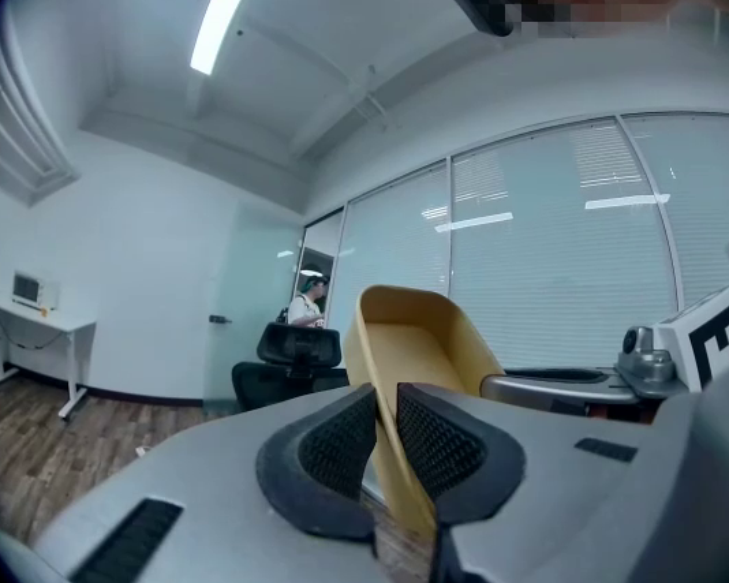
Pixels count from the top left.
**Question:** depth from camera for the black office chair at (283, 363)
A. 0.74 meters B. 0.48 meters C. 0.20 meters D. 0.31 meters
**Answer:** A. 0.74 meters

**Question:** what is distance of the surface at (376, 231) to the camera
A. 1.55 meters B. 2.26 meters C. 0.73 meters D. 1.07 meters
**Answer:** A. 1.55 meters

**Question:** Is the surface at (397, 221) more remote from the camera than the surface at (404, 299)?
A. Yes B. No
**Answer:** A. Yes

